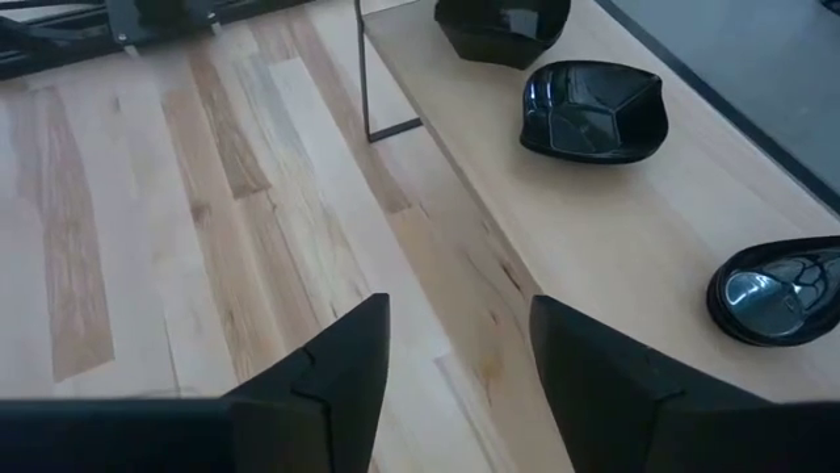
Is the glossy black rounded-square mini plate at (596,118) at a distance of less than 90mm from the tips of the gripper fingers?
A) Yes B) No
B
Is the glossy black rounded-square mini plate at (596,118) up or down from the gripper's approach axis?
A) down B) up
B
